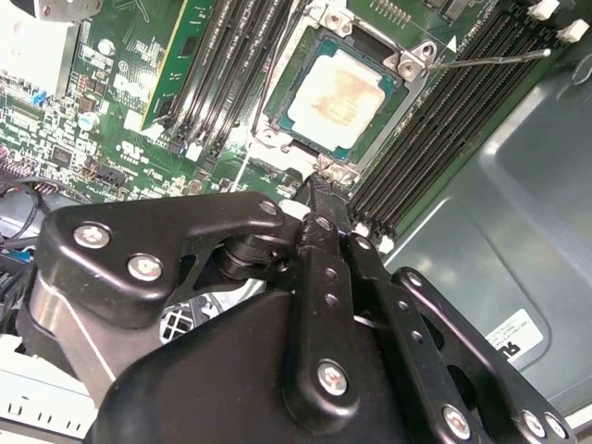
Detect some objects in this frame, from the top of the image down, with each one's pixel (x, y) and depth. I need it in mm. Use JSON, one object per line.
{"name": "black memory slot", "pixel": [270, 15], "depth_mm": 183}
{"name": "black memory slot", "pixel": [219, 20], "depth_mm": 183}
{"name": "black memory slot", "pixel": [235, 30], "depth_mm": 186}
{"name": "green motherboard", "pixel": [159, 99], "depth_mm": 182}
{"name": "black memory slot", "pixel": [452, 119], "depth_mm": 210}

